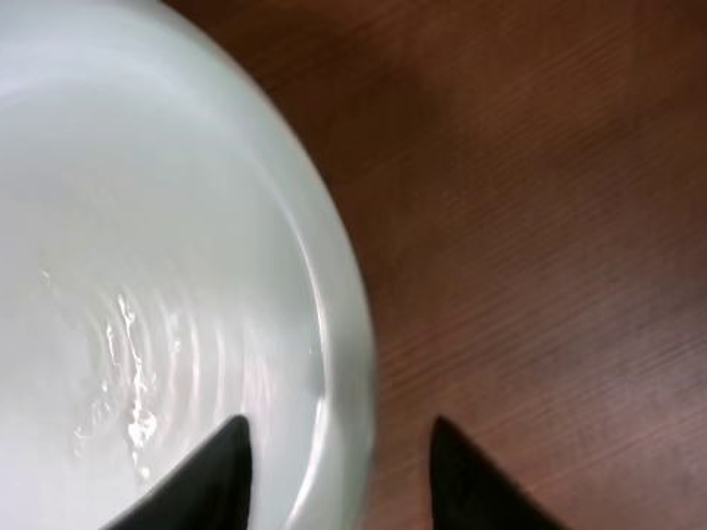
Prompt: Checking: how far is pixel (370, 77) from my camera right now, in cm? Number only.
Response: 13.9

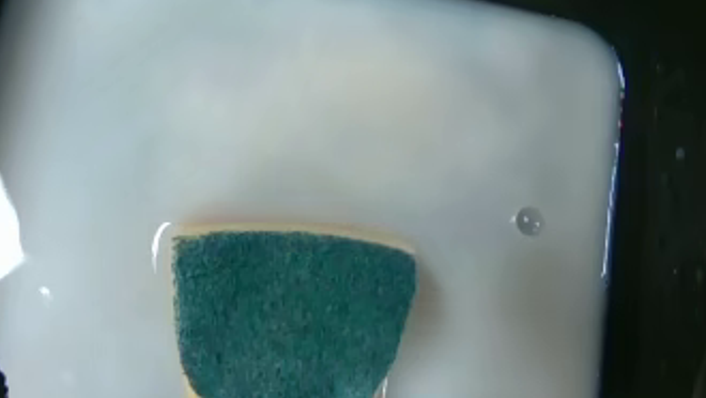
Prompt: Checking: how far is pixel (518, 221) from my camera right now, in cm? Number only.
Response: 19.0

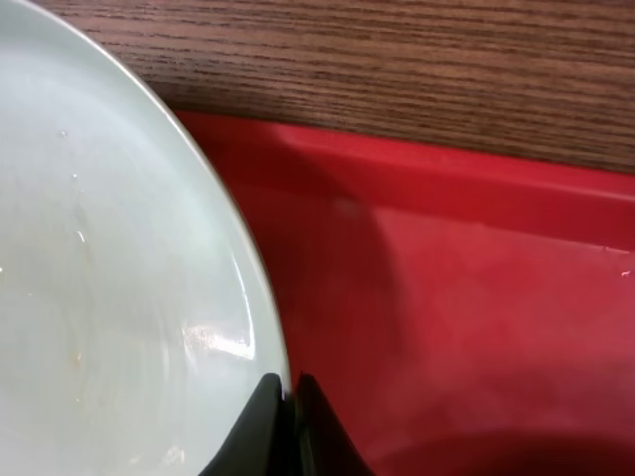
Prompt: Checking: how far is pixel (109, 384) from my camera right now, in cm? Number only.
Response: 12.0

